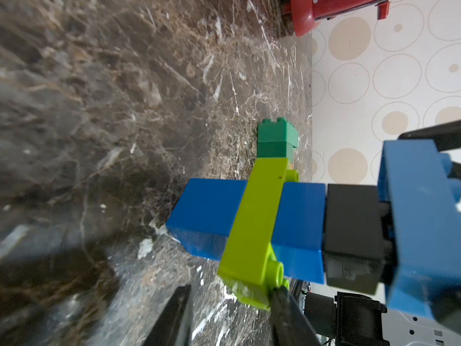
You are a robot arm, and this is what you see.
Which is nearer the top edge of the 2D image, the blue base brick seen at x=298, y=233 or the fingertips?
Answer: The blue base brick seen at x=298, y=233 is closer to the top edge than the fingertips.
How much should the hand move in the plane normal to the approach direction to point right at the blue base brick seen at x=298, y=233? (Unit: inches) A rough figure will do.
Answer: It's 1 in right and 1 in up in the gripper's frame.
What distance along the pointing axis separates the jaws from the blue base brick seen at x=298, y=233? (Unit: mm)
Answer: About 7 mm.
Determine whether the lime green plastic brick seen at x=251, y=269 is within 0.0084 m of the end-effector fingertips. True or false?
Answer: false
